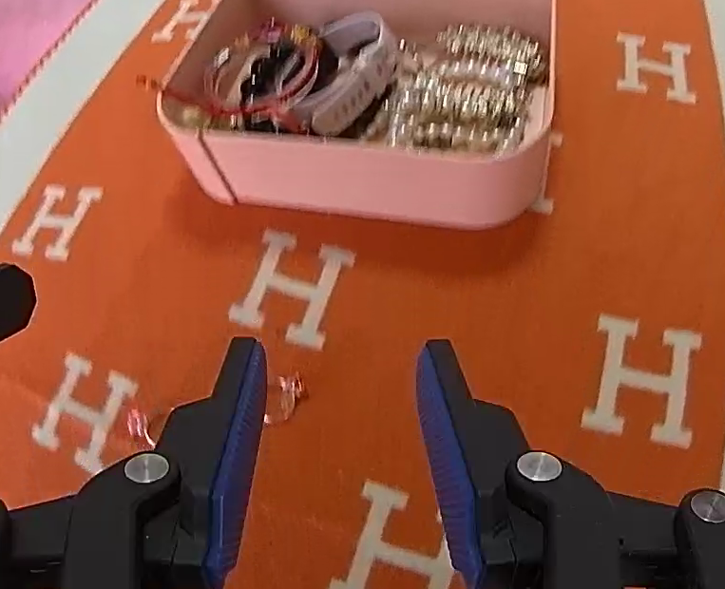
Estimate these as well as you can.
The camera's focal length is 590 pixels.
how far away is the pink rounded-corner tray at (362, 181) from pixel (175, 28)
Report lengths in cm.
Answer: The estimated distance from the pink rounded-corner tray at (362, 181) to pixel (175, 28) is 24.5 cm.
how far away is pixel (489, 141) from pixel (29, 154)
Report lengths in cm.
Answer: The estimated distance from pixel (489, 141) to pixel (29, 154) is 31.4 cm.
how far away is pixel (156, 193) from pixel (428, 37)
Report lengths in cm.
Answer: The estimated distance from pixel (156, 193) to pixel (428, 37) is 19.4 cm.
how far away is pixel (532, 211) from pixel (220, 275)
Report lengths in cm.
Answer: The estimated distance from pixel (532, 211) to pixel (220, 275) is 16.2 cm.
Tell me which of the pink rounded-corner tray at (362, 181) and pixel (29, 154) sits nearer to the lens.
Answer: In the depth comparison of the pink rounded-corner tray at (362, 181) and pixel (29, 154), the closer one is the pink rounded-corner tray at (362, 181).
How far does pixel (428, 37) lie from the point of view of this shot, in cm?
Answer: From the lens, pixel (428, 37) is about 34.0 cm away.
